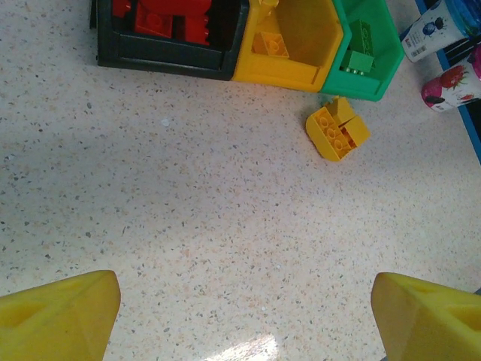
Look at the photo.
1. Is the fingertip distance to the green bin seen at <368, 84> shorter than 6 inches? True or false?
False.
